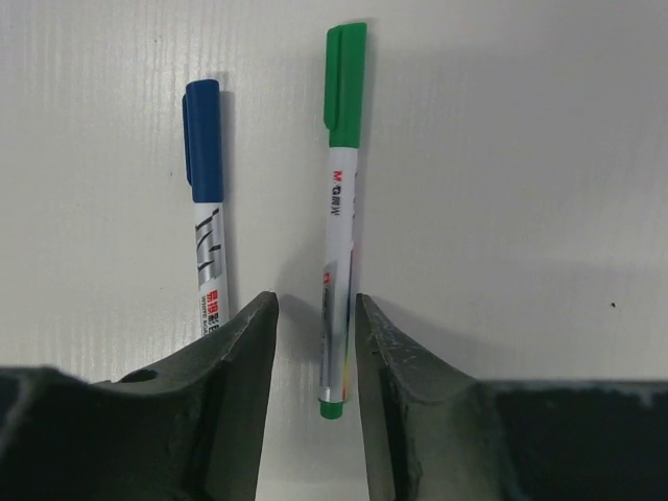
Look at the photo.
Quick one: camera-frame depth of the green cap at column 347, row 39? About 0.134 meters.
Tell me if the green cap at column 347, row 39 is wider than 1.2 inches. no
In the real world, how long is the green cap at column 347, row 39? 0.039 meters end to end.
